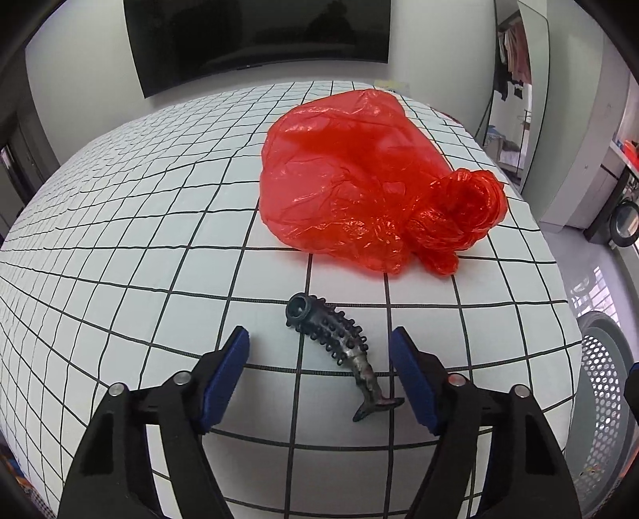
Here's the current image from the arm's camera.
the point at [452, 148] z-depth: 25 cm
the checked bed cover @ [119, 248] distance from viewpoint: 17 cm
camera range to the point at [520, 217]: 18 cm
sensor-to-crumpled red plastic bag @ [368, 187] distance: 12 cm
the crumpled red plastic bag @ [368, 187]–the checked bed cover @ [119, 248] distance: 22 cm
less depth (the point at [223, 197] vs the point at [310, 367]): The point at [310, 367]
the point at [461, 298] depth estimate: 13 cm
